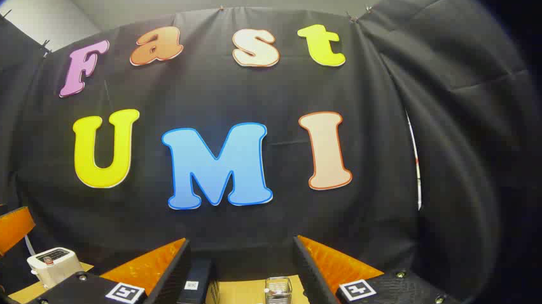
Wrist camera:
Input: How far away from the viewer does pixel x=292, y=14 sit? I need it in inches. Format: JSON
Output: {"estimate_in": 31.1}
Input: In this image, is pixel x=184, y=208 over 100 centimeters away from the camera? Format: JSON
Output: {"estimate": false}
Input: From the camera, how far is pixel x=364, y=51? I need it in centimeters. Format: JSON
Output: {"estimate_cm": 79.8}
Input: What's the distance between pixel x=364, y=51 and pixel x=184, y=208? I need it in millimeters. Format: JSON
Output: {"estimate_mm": 1085}
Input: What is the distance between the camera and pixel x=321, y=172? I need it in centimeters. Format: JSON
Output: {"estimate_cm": 68.8}
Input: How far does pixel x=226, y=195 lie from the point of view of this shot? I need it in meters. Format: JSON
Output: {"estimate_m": 0.636}
